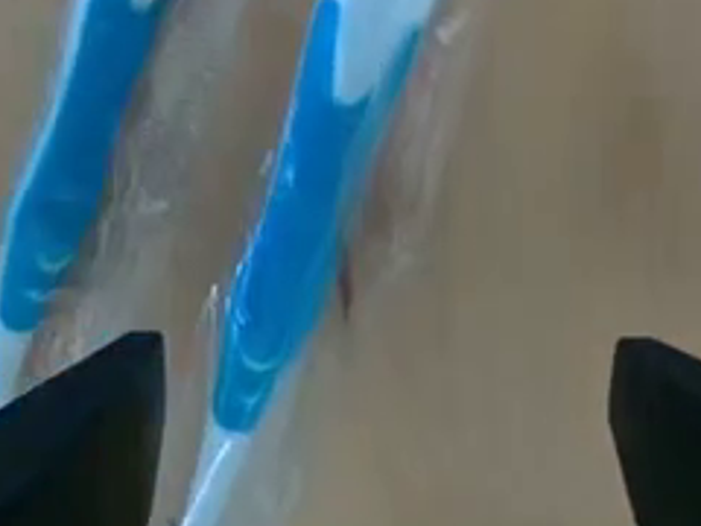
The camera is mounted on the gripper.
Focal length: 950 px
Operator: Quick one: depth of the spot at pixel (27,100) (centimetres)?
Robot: 12.4
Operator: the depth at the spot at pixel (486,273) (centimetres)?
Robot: 12.5
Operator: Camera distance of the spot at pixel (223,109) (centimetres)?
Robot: 12.2
